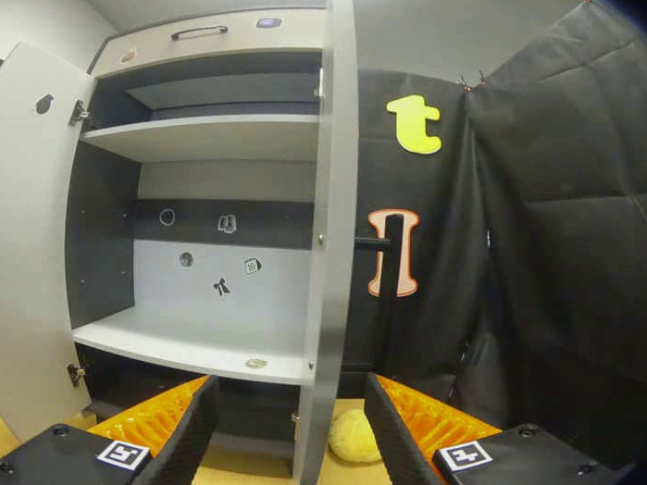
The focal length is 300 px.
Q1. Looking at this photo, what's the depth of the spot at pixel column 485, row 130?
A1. about 41.2 cm

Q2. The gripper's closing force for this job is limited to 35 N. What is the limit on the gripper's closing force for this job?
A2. 35 N

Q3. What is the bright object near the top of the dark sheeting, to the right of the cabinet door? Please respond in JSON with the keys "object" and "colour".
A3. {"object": "letter t cutout", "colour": "yellow-green"}

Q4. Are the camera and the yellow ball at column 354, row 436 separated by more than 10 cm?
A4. yes

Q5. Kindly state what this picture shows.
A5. The picture shows a gripper with orange fingers in front of an open, mostly empty cabinet beside a dark covered backdrop.

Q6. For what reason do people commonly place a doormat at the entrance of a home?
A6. A doormat allows people to wipe dirt and moisture from their shoes before entering.

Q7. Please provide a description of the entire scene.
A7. An open cabinet with pale shelves and a dark interior stands on the left, with several small stickers on its surfaces. To the right of its open door, dark sheeting covers the background and displays two letter-shaped decorations. The orange fingers of a gripper extend into view from the bottom of the picture.

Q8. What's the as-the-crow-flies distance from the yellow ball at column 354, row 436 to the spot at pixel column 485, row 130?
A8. about 52.7 cm

